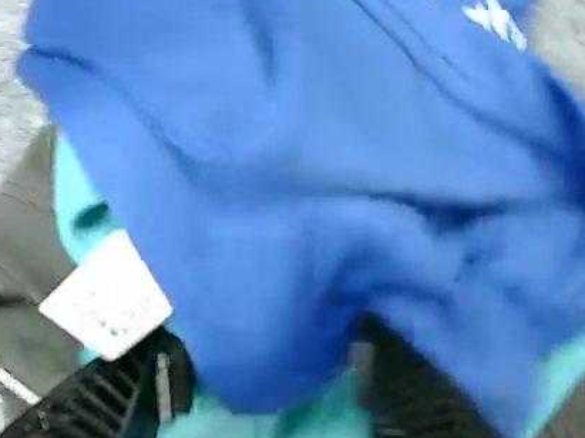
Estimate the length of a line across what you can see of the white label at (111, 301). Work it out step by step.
True span: about 1.8 cm
Edge pixels: (76, 337), (145, 268)
Span in the image = sqrt((145 - 76)^2 + (337 - 268)^2) = 98 px
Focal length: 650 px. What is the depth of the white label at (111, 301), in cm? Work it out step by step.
Depth = focal length * true span / span in the image = 650 * 1.8 / 98 = 11.9 cm
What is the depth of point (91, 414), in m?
0.100
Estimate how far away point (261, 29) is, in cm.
12.5
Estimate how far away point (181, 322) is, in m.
0.124
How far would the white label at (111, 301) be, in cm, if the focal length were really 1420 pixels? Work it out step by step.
Depth = focal length * true span / span in the image = 1420 * 1.8 / 98 = 26.1 cm
